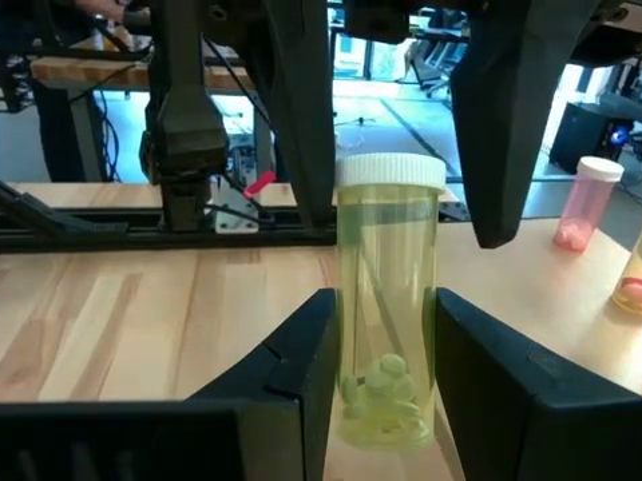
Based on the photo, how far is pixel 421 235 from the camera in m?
0.092

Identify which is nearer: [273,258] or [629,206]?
[273,258]

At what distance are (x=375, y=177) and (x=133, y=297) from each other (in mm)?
410

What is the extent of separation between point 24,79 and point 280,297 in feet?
4.611

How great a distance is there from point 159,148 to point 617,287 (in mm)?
419

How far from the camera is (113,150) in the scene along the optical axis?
5.344 feet

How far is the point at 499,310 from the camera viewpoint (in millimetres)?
229

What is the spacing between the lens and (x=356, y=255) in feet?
0.308

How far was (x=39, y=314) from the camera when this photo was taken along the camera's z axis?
418 millimetres

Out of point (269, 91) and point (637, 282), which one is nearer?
point (269, 91)

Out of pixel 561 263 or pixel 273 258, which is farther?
pixel 273 258

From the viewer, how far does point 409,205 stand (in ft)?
0.297

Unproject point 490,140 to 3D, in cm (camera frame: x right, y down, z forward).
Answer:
(4.1, -2.4, 10.1)

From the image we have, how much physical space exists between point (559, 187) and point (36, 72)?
2.863m

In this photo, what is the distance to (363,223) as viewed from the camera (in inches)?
3.65

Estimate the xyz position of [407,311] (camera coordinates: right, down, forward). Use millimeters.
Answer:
(19, 15, 93)

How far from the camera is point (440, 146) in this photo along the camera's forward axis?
327.8 cm
